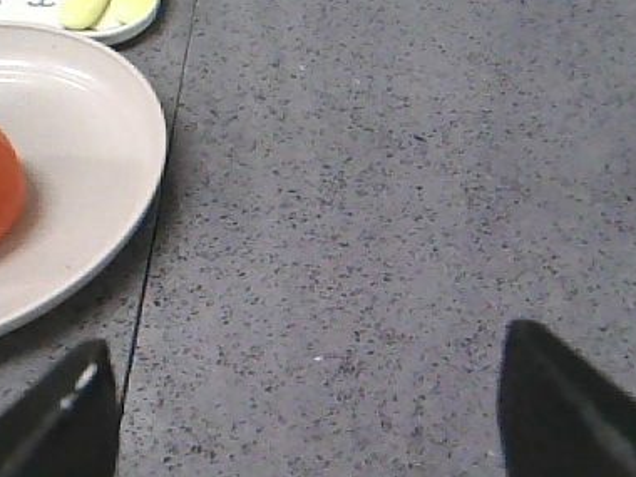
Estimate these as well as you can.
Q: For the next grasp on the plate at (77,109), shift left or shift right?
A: I'm going with left.
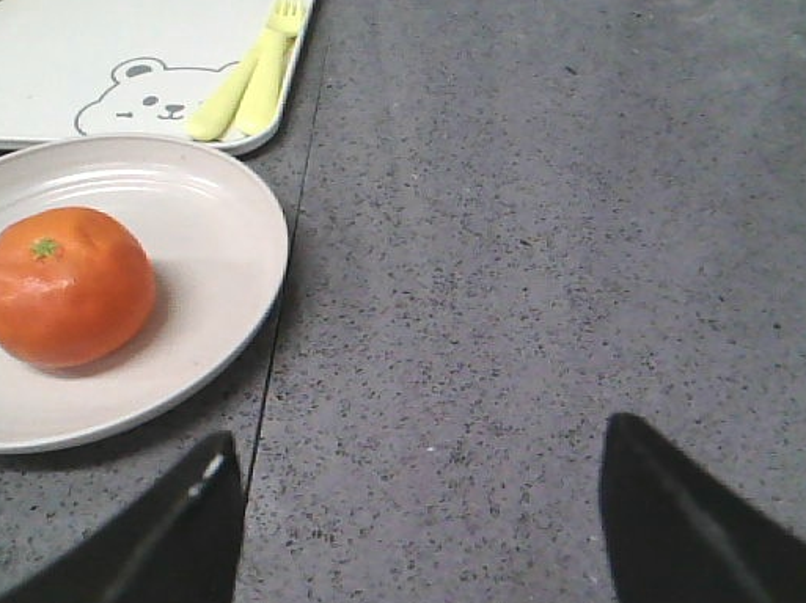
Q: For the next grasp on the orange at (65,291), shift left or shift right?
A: I'm going with left.
